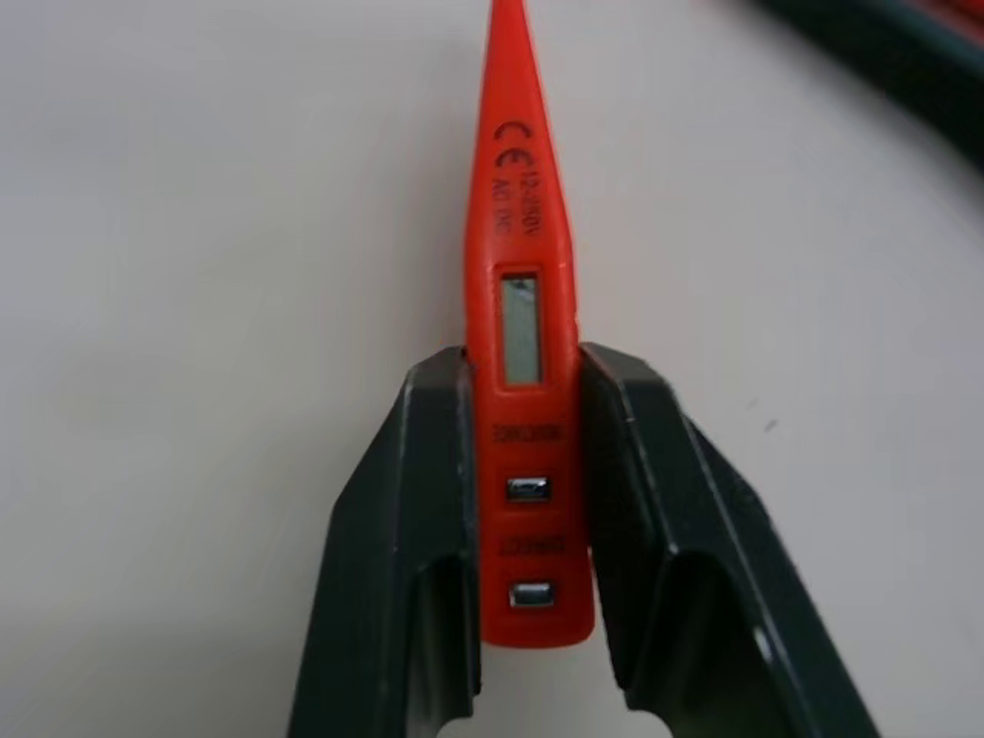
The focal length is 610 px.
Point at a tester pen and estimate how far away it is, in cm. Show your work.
Position in the image: (523, 231)
Edges: (467, 326), (577, 321)
Size in pixels = √((577 − 467)² + (326 − 321)²) = 110 px
Real size ≈ 1.6 cm
Distance from the camera = focal length × real size / size in pixels = 610 × 1.6 / 110 = 8.9 cm
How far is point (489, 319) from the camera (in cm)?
8.8
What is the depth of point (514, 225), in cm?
8.9
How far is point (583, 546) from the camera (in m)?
0.081
